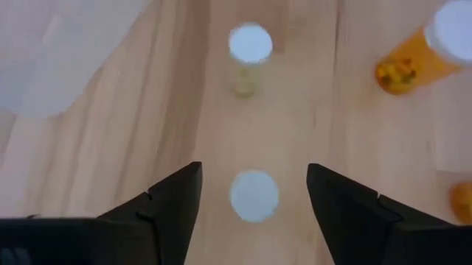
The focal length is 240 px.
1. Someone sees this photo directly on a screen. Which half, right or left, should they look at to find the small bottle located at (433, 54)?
right
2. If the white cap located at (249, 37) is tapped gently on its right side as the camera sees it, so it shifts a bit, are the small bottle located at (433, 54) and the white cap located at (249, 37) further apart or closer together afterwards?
further apart
